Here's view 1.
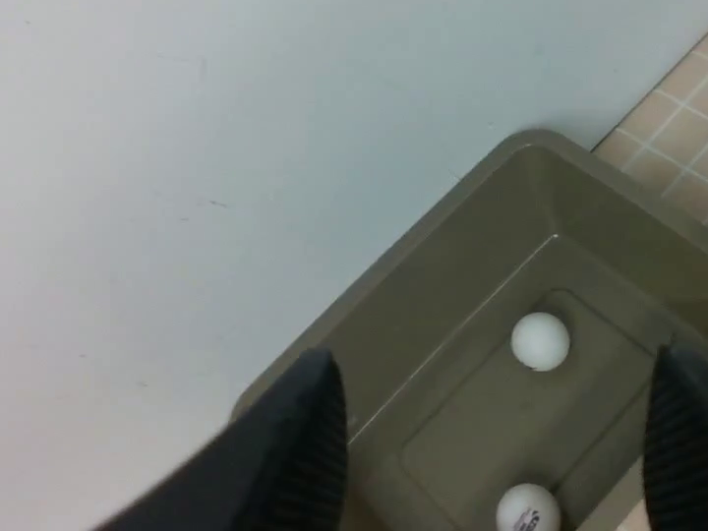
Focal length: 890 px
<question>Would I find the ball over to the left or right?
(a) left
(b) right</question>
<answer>(b) right</answer>
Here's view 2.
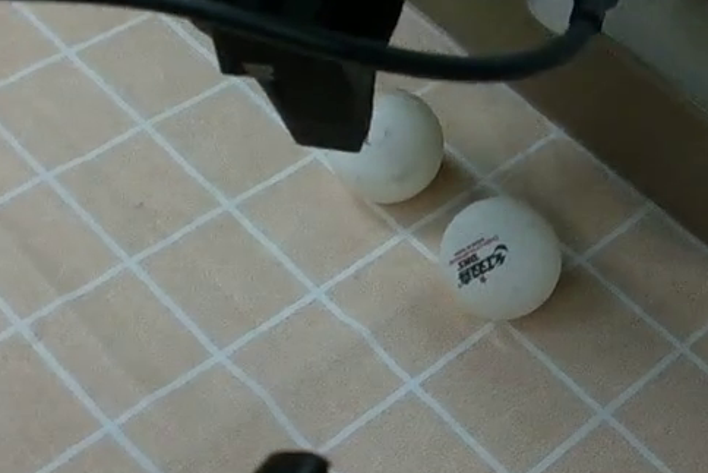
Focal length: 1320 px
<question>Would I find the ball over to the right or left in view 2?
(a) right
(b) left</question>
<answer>(a) right</answer>
